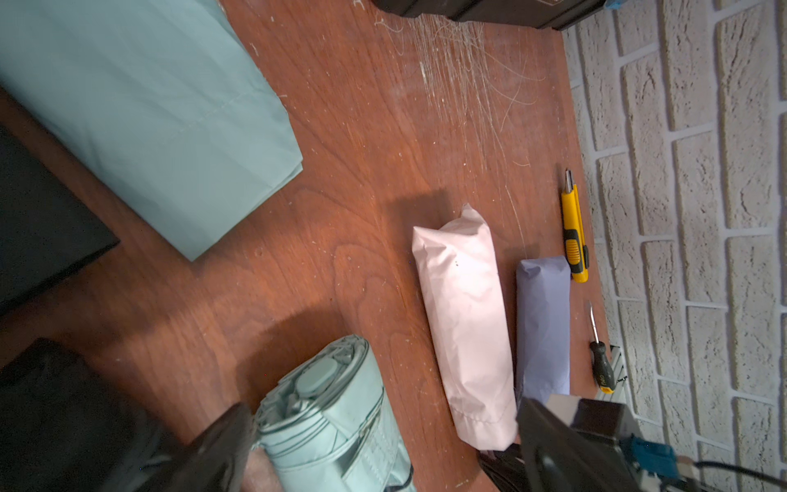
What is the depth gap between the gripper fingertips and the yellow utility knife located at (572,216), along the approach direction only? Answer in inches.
12.0 in
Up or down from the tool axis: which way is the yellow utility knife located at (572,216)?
down
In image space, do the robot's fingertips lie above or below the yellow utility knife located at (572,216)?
below
